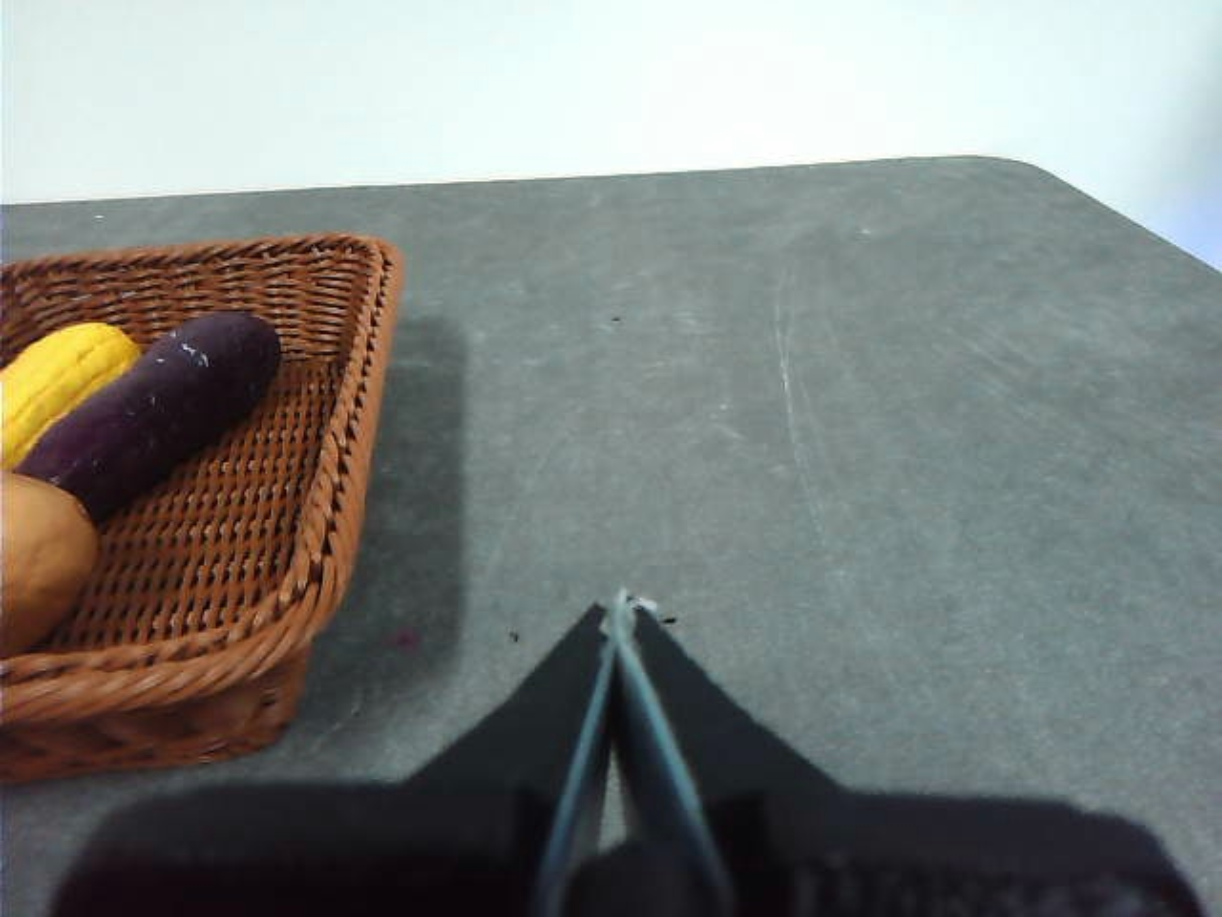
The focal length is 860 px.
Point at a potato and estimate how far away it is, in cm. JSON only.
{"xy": [48, 545], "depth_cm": 24.1}
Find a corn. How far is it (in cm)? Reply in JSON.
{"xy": [73, 362], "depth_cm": 34.3}
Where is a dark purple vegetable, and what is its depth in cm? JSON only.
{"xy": [210, 371], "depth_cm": 34.4}
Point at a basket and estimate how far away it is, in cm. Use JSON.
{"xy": [176, 663], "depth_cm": 19.3}
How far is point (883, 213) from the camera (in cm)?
62.5
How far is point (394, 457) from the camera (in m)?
0.374
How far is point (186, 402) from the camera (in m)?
0.333
